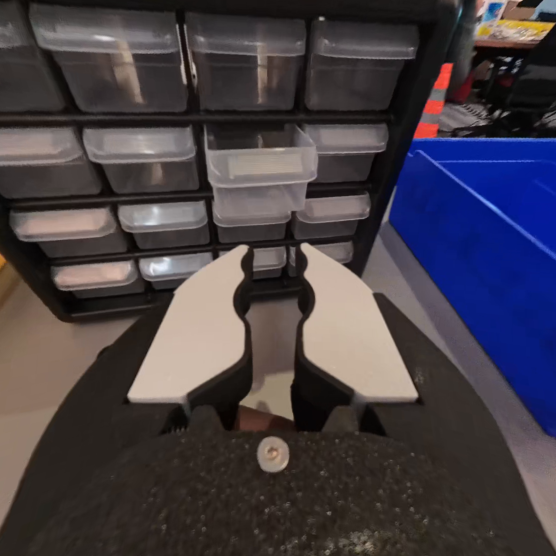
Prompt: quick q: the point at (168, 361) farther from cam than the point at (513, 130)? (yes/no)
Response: No

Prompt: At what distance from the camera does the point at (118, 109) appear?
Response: About 13 centimetres

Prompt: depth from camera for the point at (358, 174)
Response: About 19 centimetres

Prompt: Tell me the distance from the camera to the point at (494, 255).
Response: About 21 centimetres

